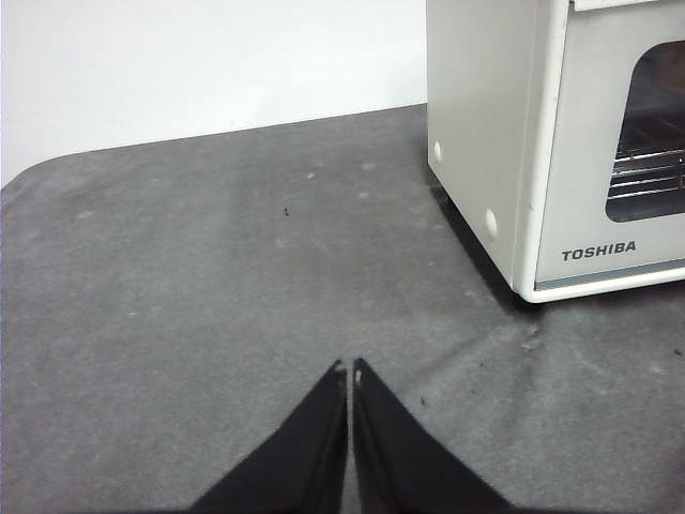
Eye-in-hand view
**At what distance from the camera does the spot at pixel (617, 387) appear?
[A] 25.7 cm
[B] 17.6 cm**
[A]

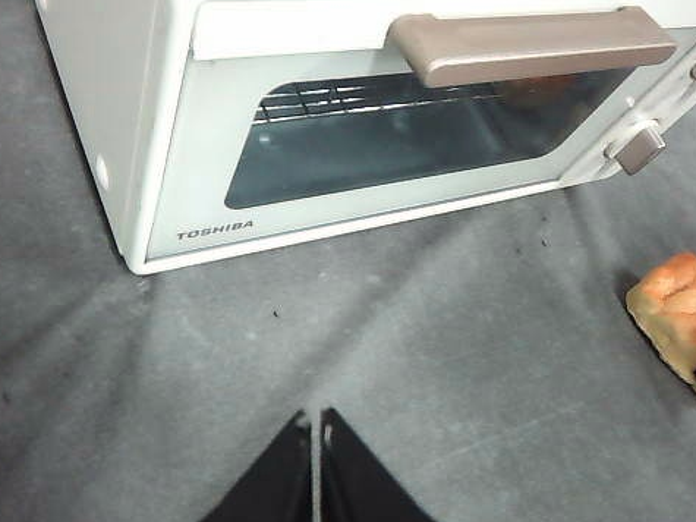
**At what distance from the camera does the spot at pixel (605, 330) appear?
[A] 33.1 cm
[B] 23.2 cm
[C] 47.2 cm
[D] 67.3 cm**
[C]

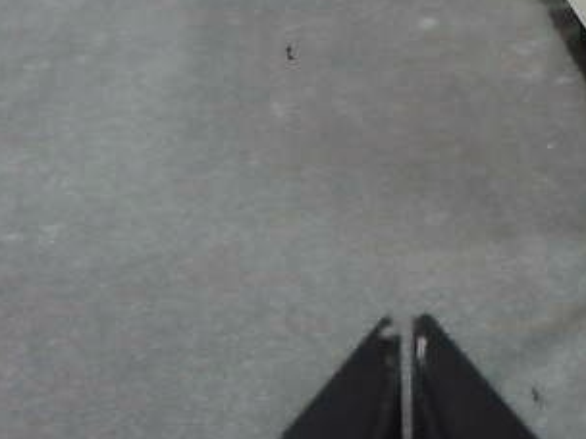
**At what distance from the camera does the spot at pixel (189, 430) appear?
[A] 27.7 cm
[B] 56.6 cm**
[A]

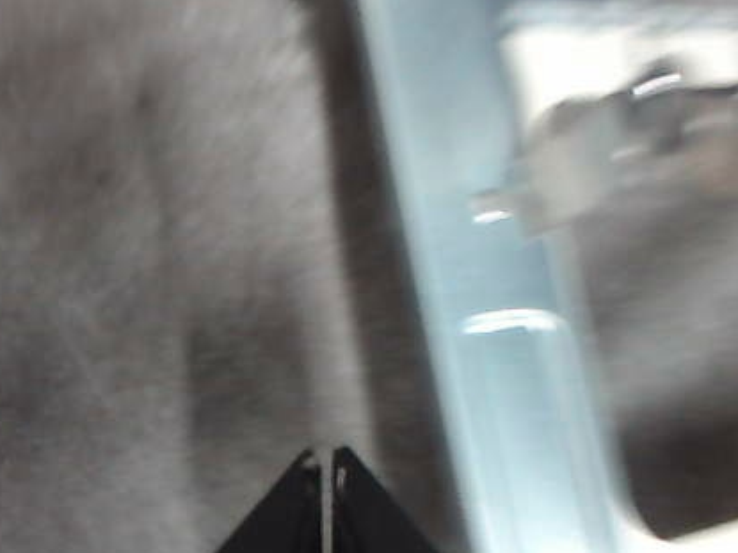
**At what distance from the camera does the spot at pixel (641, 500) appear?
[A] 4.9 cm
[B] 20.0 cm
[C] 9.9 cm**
[B]

